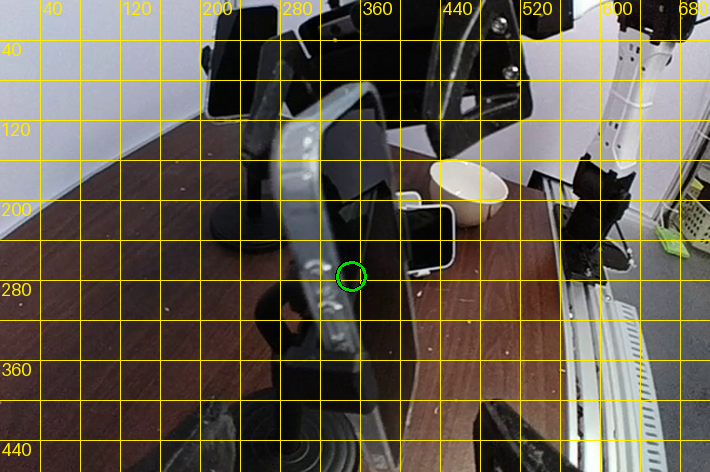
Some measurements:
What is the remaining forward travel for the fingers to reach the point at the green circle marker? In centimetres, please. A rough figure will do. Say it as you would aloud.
two centimetres
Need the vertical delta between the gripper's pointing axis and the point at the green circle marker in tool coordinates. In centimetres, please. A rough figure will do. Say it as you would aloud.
up by three centimetres
